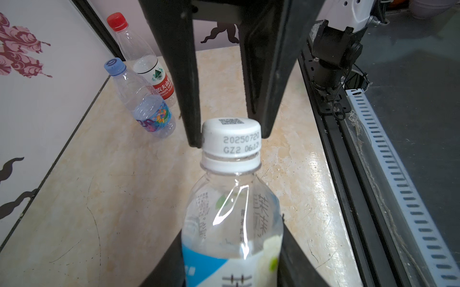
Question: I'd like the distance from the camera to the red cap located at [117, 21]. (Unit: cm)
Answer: roughly 31.1cm

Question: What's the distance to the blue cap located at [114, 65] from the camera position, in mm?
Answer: roughly 288mm

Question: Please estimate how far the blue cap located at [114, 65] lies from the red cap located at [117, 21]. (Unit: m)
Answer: roughly 0.094m

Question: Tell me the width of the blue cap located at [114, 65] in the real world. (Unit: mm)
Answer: roughly 31mm

